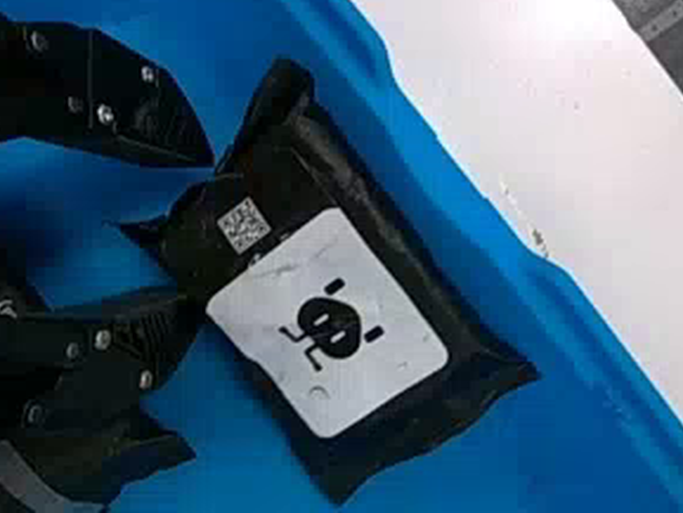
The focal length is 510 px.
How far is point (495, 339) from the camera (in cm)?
17.7
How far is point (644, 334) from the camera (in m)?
0.259
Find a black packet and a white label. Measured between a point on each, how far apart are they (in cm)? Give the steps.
Black packet: at (282, 242), depth ≈ 16.6 cm
White label: at (317, 315), depth ≈ 16.8 cm
Difference in the image plane ≈ 2.7 cm
Depth difference = 16.8 − 16.6 = 0.2 cm
Straight-line distance = √(difference in the image plane² + depth difference²) = √(2.7² + 0.2²) = 2.7 cm
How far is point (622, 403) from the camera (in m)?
0.166
